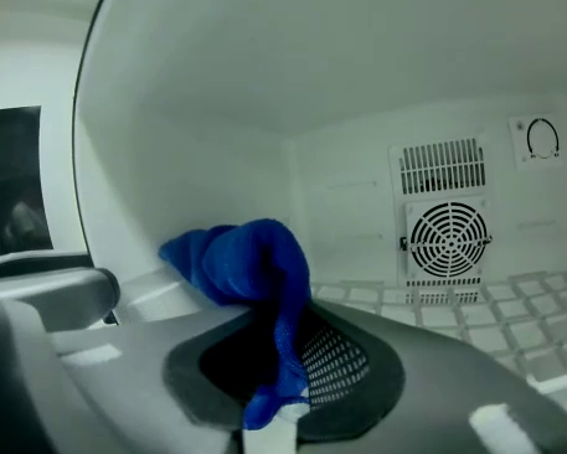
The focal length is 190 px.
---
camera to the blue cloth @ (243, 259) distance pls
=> 8.3 cm.
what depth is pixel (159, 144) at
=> 10.1 cm.
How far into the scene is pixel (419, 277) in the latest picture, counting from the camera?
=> 17.6 cm.
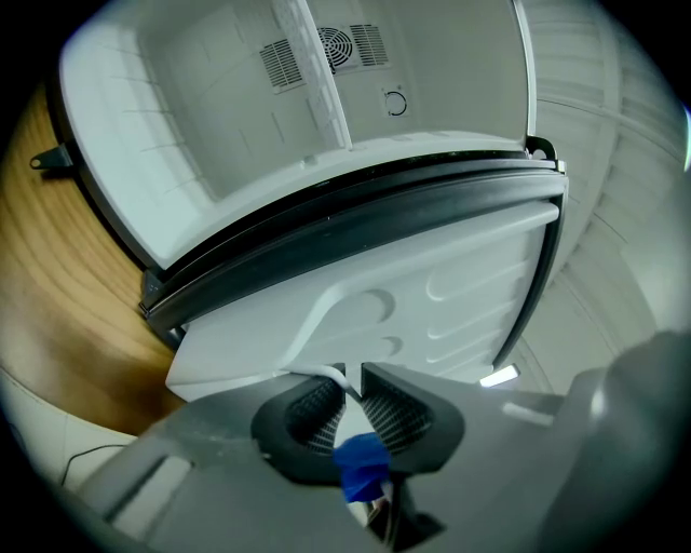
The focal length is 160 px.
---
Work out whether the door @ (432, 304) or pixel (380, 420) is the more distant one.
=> The door @ (432, 304).
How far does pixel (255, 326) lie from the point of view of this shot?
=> 8.4 cm.
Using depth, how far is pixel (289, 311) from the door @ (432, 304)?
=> 12.0 cm.
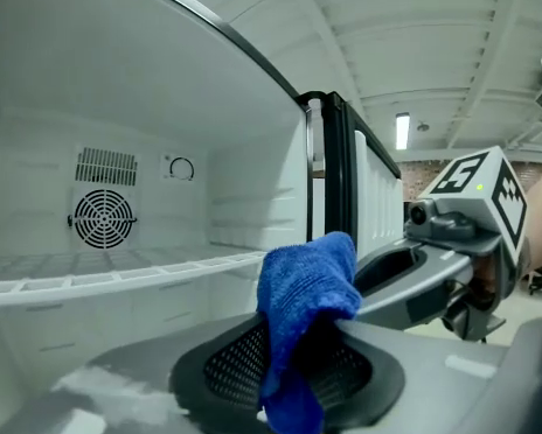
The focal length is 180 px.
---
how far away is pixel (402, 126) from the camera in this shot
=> 205.5 cm.
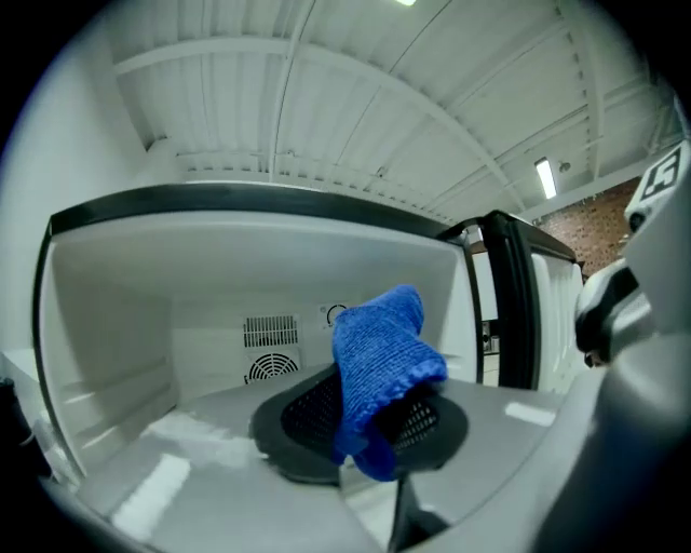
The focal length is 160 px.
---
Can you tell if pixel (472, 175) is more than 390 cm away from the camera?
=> No.
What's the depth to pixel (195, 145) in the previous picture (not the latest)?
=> 30.0 cm.
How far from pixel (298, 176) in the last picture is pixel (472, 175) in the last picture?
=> 252.3 cm.
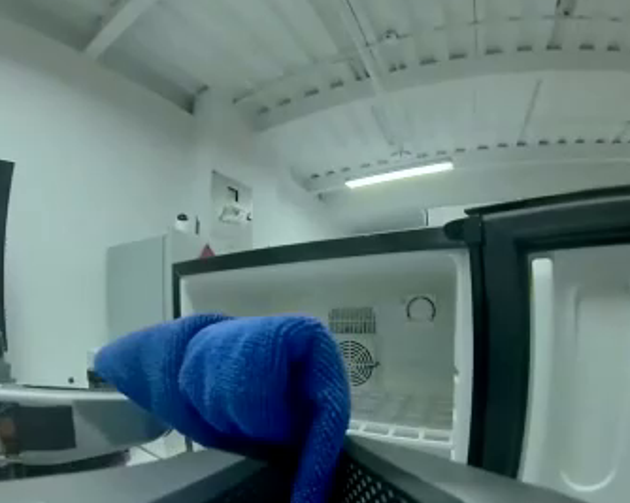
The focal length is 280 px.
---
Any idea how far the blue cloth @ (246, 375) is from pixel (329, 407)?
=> 2.7 cm.
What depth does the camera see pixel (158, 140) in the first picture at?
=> 10.0 cm.
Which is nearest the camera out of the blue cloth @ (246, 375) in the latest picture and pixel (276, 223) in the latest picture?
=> The blue cloth @ (246, 375) in the latest picture.
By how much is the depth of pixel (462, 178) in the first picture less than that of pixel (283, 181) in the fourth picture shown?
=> 170.2 cm.
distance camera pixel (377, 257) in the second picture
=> 9.6 cm.
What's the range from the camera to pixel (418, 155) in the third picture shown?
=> 276.8 cm.
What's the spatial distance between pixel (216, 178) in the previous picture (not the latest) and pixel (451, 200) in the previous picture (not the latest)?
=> 364.2 cm.
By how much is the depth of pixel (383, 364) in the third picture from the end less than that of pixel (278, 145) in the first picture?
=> 16.3 cm.
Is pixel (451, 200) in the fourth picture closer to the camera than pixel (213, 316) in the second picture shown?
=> No.
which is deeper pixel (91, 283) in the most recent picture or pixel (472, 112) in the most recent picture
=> Pixel (472, 112) in the most recent picture.
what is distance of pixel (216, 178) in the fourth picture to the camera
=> 149.2 cm.
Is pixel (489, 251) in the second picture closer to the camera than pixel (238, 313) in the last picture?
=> Yes.
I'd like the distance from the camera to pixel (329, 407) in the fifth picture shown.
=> 7.9 cm.
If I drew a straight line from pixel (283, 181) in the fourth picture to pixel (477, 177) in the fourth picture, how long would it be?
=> 281.5 cm.
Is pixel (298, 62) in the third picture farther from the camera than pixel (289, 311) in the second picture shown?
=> Yes.
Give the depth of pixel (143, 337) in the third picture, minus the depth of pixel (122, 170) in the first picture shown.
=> 13.9 cm.
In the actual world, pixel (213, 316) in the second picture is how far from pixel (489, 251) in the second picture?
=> 23.7 cm.
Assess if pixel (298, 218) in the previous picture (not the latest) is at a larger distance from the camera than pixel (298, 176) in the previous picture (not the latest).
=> No.
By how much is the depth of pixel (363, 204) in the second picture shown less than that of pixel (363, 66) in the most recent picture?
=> 201.0 cm.
